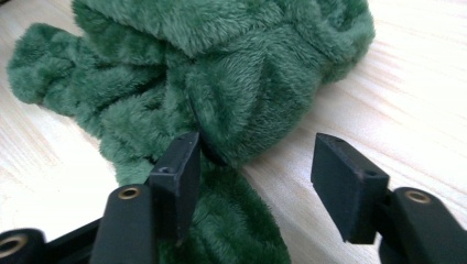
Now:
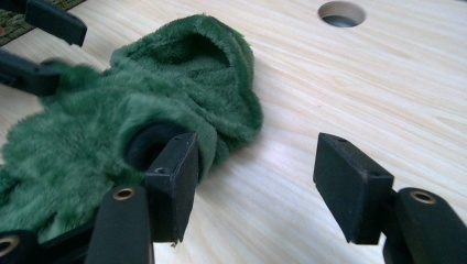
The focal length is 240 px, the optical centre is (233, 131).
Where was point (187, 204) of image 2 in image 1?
on the gripper
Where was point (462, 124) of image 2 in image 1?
out of view
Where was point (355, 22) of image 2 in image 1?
out of view
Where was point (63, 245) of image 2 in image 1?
on the gripper
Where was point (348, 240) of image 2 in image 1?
on the gripper
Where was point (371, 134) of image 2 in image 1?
out of view
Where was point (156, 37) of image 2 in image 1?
out of view
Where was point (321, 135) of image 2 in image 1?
on the gripper
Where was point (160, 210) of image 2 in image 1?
on the gripper
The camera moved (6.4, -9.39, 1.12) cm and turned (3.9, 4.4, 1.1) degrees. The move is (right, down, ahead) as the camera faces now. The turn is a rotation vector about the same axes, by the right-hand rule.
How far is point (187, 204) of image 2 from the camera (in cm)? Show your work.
Match in image 1: it moves with the camera, so can't triangulate
Depth ≈ 8.2 cm
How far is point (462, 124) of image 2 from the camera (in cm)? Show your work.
Match in image 1: out of view, so can't triangulate
Depth ≈ 17.9 cm
